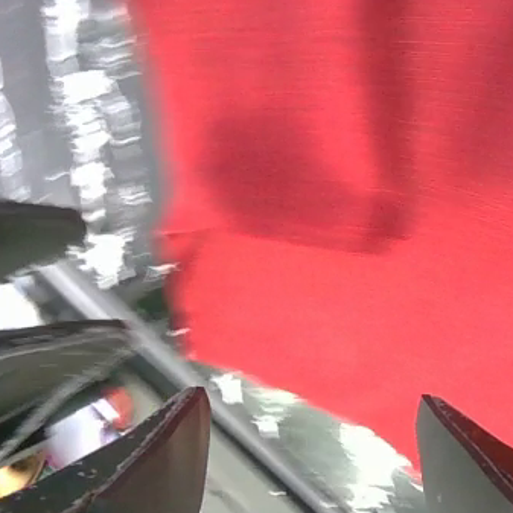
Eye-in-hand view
Under 5 cm from my fingertips to the cloth near <426, 151>? Yes or no? no
